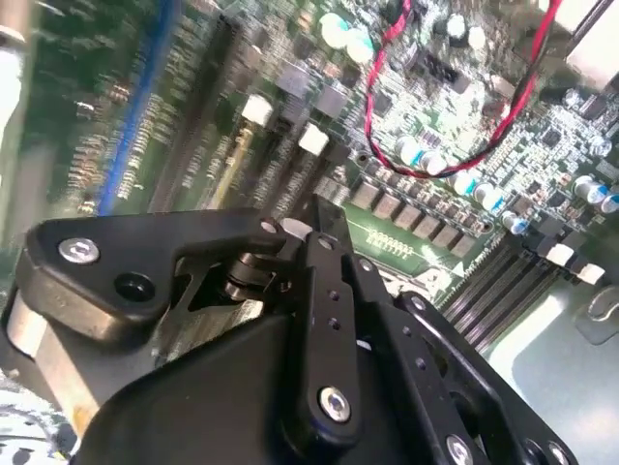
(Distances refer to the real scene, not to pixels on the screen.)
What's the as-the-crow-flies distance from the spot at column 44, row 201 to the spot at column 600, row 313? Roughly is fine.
Around 21 centimetres
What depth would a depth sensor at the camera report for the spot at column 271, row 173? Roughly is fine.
Around 15 centimetres
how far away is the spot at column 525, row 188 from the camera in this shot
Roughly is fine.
Around 16 centimetres
